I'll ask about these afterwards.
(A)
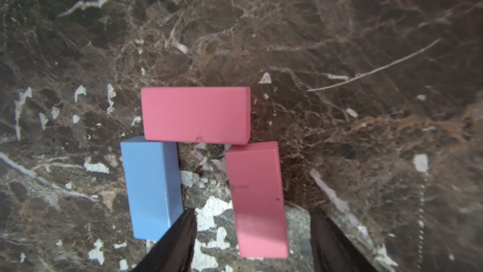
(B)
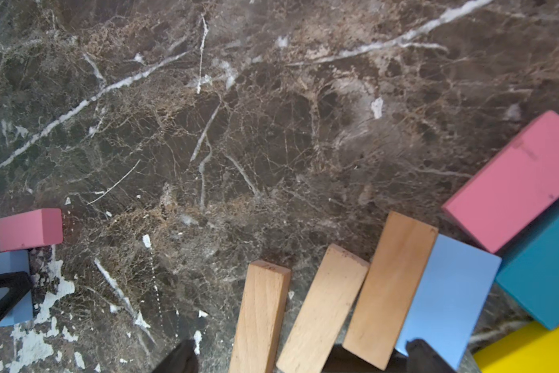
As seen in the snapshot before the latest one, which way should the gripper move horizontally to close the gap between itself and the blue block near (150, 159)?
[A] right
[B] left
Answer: B
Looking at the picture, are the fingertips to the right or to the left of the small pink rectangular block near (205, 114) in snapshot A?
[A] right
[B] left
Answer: A
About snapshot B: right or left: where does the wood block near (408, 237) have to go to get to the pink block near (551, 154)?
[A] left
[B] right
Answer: B
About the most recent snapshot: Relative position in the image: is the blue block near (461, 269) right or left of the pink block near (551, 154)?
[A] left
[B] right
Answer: A
